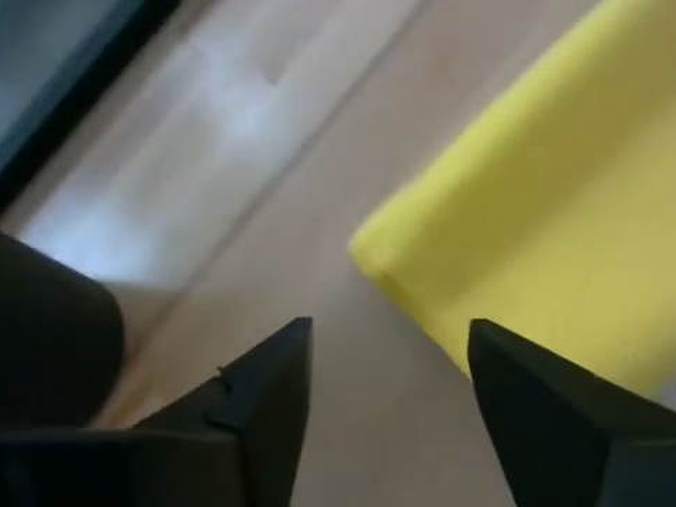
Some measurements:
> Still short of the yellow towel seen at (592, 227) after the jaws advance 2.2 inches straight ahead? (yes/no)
no
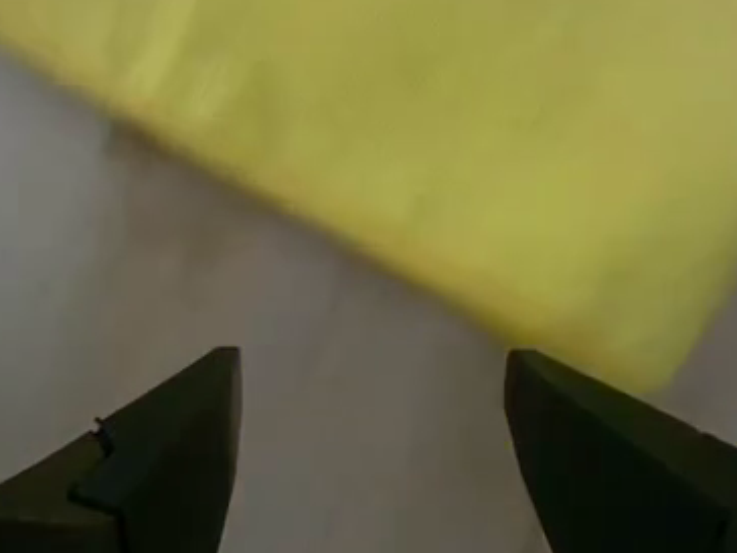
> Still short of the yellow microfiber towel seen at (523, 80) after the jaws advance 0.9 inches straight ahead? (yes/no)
yes
